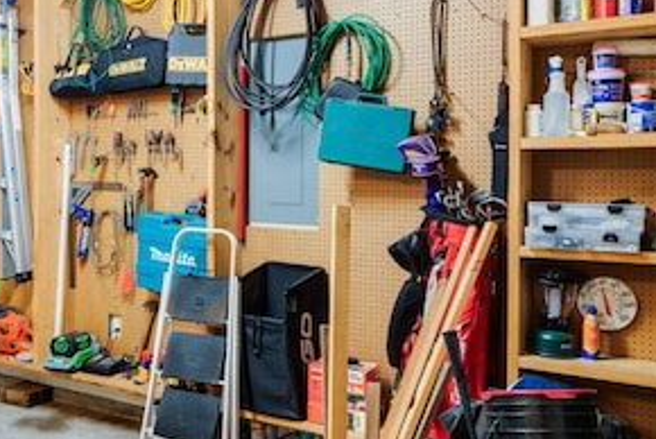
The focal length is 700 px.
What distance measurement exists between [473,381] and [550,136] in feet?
3.19

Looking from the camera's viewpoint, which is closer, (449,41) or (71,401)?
(449,41)

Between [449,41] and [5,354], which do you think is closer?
[449,41]

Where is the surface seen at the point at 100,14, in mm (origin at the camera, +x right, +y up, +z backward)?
(-1343, 1203, -4033)

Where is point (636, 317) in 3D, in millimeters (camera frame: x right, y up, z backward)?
(1178, -379, -2827)

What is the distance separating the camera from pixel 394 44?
3.23m

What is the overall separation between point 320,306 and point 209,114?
110cm

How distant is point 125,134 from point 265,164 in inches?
37.6

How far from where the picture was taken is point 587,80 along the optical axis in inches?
109

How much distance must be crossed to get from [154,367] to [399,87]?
5.62 ft

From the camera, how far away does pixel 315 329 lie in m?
3.25

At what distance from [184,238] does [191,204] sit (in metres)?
0.24

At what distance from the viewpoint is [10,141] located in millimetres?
4249

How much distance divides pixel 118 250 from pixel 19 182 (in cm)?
84

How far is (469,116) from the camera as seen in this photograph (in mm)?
3083

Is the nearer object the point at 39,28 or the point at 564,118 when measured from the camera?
the point at 564,118

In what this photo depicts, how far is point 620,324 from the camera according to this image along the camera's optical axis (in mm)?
2832

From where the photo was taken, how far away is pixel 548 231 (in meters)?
2.71

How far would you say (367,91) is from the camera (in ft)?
10.5

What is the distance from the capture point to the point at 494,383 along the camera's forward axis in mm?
2940

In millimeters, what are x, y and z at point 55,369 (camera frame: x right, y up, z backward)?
(-1510, -828, -3775)
